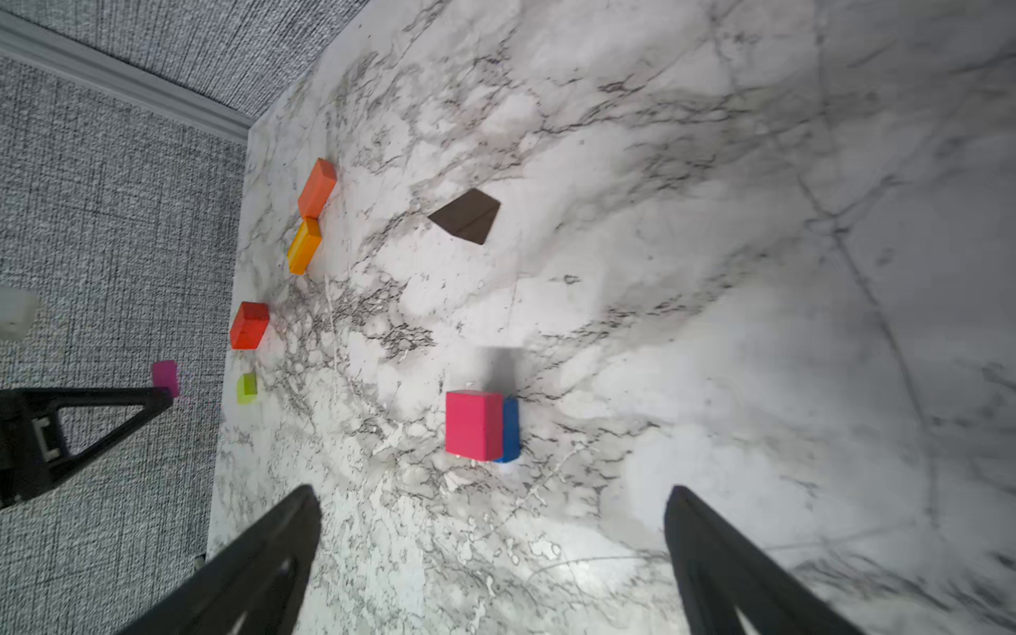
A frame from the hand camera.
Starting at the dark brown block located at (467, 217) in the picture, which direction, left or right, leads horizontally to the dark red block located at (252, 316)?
Left.
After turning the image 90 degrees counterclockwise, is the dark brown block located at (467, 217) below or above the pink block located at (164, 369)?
Above.
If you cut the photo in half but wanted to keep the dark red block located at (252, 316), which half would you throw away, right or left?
Right.
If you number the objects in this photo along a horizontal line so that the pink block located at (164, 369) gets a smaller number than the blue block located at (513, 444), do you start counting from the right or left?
Left.
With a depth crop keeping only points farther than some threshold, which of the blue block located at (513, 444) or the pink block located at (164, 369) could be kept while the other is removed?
The pink block.
